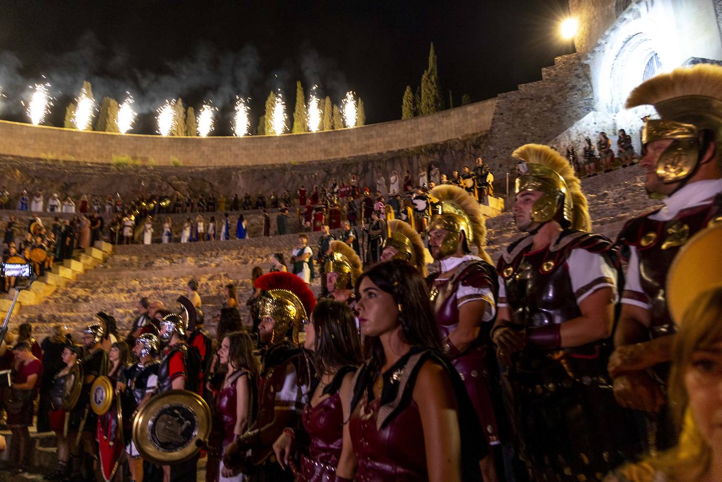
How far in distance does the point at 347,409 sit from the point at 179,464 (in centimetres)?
286

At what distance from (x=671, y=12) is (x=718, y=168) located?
730 inches

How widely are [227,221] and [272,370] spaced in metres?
19.9

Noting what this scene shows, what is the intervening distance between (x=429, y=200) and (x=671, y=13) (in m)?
13.2

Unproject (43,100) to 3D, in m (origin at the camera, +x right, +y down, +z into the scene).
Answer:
(-25.87, -11.41, 39.75)

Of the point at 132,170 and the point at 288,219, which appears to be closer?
the point at 288,219

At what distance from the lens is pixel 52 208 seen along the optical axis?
23.8 meters

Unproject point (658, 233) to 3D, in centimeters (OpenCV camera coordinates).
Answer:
(119, -3, 195)

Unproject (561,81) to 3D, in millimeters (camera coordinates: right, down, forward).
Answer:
(10872, -8620, 26469)

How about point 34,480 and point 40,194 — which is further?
point 40,194

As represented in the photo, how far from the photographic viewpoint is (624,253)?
2.12m

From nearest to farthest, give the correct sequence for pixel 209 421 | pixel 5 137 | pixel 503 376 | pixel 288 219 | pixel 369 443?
pixel 369 443
pixel 503 376
pixel 209 421
pixel 288 219
pixel 5 137

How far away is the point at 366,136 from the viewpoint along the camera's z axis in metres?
31.0

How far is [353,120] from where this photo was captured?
1949 inches

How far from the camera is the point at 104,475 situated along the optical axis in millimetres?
5305

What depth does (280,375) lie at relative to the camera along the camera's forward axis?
3.22 m

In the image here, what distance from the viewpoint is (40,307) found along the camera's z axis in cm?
1323

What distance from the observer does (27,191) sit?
27.4 m

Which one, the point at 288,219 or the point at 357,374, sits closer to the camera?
the point at 357,374

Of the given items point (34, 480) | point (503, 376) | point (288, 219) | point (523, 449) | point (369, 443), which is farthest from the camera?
point (288, 219)

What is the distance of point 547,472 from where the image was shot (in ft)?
7.66

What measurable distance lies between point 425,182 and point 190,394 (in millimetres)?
19455

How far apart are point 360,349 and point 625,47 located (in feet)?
73.5
